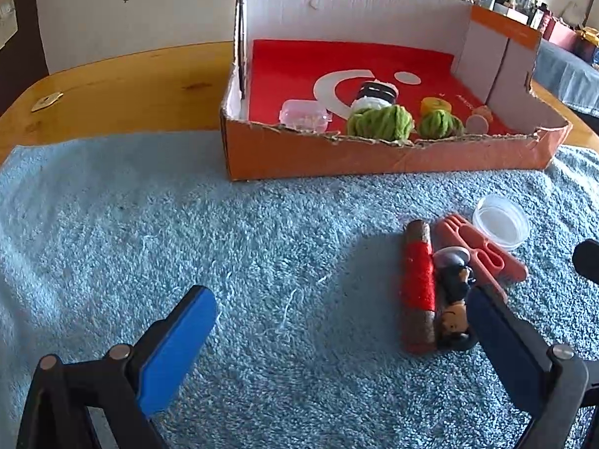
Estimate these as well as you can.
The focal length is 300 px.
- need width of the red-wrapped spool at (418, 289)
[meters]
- Probably around 0.016 meters.
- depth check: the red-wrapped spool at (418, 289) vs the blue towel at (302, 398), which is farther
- the red-wrapped spool
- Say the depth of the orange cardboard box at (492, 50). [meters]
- It's 0.292 meters away.
